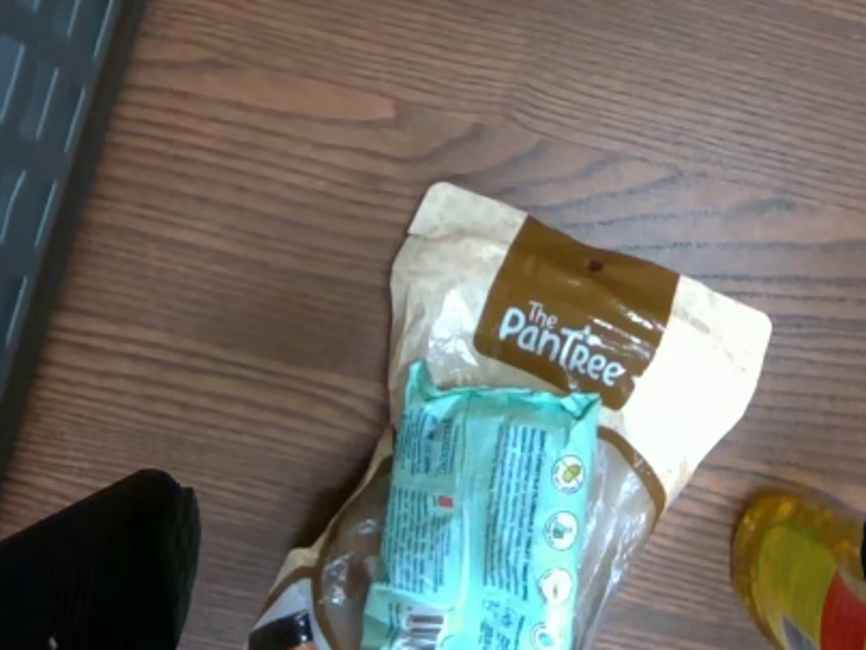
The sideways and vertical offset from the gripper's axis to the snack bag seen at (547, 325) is 1.1 cm right and 6.7 cm down.
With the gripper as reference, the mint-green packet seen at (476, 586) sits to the left.
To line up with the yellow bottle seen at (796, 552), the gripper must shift right.
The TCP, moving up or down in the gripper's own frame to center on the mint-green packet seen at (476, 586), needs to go 13.8 cm down.
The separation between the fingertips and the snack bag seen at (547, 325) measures 17.5 cm.
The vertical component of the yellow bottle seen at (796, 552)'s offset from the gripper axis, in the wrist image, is 14.0 cm down.
